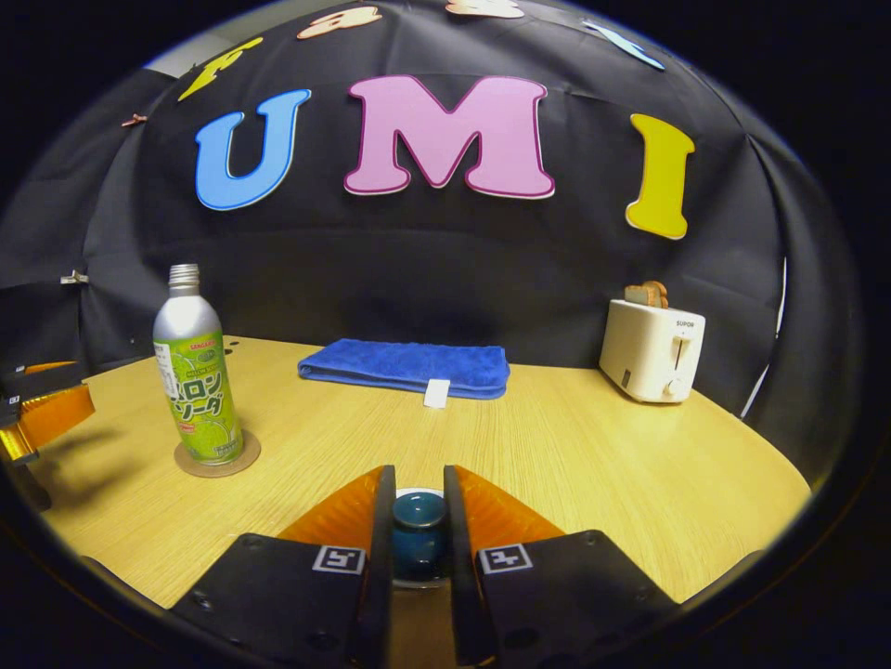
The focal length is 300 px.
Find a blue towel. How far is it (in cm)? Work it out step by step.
Pixel: (364, 363)
Edges: (299, 363), (508, 373)
Apparent size = √((508 − 299)² + (373 − 363)²) = 209 px
Actual size ≈ 37.4 cm
Distance = focal length × actual size ÷ apparent size = 300 × 37.4 ÷ 209 = 53.7 cm
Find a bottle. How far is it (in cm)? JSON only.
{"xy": [187, 328], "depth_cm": 17.9}
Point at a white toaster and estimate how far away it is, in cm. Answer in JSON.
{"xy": [652, 335], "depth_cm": 35.8}
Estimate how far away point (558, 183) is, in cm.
42.2
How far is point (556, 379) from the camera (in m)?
0.529
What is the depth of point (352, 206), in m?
0.514
